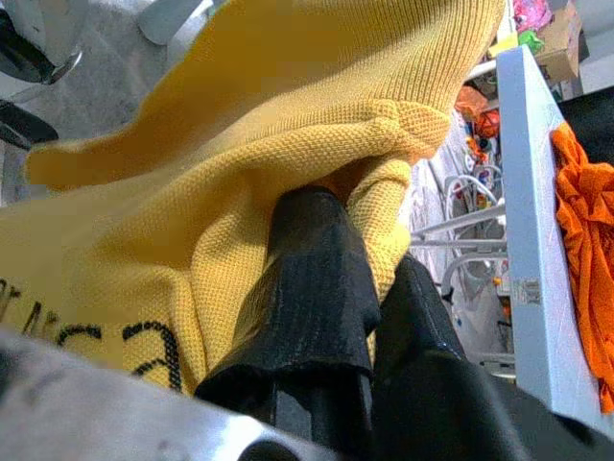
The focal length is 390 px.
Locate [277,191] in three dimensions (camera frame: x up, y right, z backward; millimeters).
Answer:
(7, -6, -82)

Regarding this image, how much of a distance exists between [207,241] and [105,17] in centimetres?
109.2

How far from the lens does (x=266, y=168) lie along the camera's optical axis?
8.0cm

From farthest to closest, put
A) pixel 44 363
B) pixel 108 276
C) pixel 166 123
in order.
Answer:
pixel 166 123
pixel 108 276
pixel 44 363

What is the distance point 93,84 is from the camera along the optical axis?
0.866 metres

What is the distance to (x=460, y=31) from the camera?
8.5 cm

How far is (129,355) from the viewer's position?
8.1 cm

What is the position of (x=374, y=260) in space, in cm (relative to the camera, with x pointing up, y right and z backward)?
(-0.6, 1.3, -7.0)

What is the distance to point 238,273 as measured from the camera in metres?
0.086

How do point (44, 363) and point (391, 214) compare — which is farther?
point (391, 214)

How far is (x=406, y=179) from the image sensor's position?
0.262 feet

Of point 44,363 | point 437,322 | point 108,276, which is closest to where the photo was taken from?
point 44,363

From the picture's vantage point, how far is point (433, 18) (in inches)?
3.49

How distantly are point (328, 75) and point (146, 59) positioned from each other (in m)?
1.002

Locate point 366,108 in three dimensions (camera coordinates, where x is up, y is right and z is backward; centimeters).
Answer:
(2.5, 1.3, -8.1)

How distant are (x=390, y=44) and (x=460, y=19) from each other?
0.016 meters

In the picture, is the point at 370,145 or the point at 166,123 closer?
the point at 370,145

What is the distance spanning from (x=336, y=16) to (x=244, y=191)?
0.057 metres

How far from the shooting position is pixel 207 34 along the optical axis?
136mm

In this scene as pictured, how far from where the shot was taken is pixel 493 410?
53mm

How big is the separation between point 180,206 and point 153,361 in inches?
1.32

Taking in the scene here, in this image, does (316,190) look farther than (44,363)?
Yes

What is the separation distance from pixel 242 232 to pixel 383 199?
0.032 metres
